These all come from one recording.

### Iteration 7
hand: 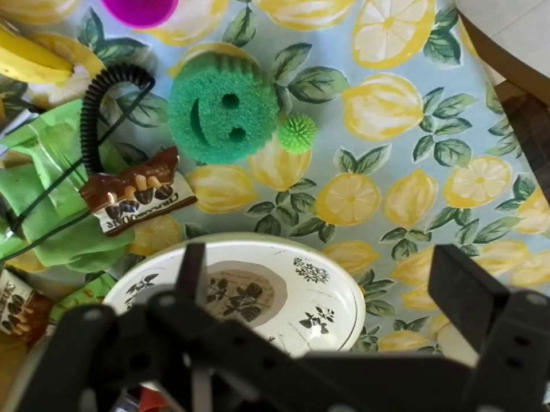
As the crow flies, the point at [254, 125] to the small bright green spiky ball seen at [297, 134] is 0.045 meters.
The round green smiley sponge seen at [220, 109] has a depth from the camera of 0.360 meters.

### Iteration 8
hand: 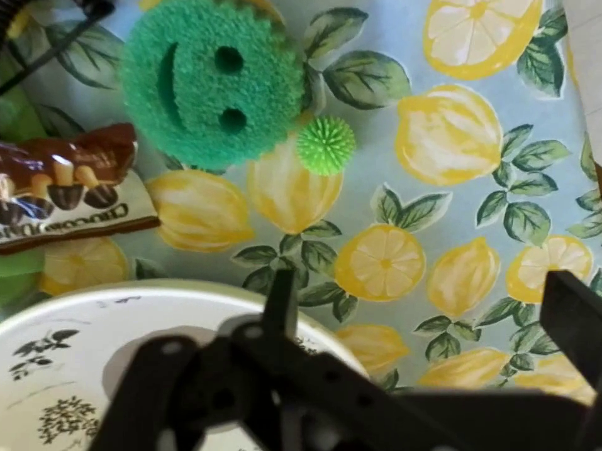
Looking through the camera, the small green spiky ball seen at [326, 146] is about 0.284 meters away.
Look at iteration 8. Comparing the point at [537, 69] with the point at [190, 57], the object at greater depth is the point at [537, 69].
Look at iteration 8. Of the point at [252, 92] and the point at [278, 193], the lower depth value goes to the point at [252, 92].
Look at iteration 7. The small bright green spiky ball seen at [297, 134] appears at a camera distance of 0.396 meters.
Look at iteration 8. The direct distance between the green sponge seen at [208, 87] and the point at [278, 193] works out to 0.102 meters.
